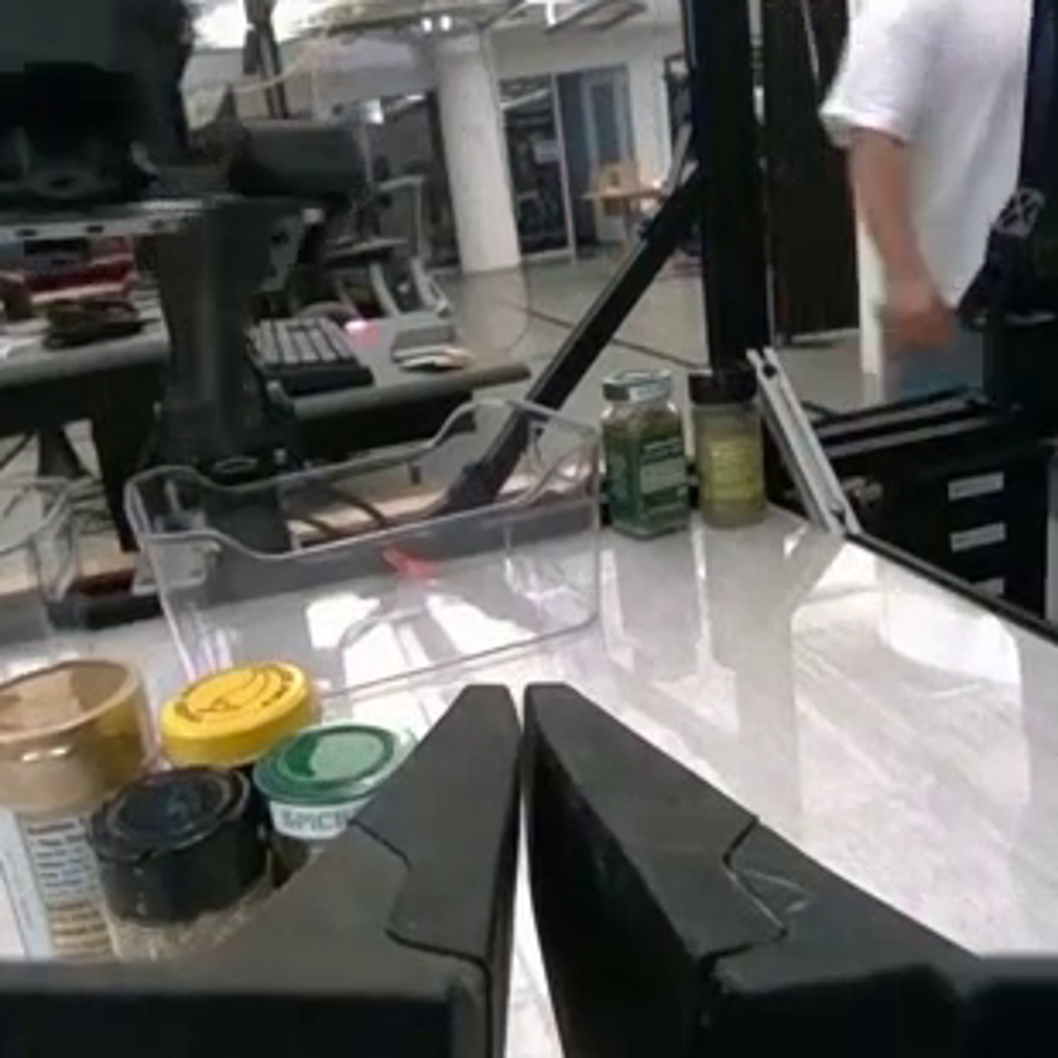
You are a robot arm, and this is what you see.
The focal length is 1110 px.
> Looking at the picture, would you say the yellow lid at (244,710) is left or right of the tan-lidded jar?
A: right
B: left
A
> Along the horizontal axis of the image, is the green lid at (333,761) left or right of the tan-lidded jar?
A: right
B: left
A
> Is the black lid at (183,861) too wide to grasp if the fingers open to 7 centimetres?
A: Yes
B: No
B
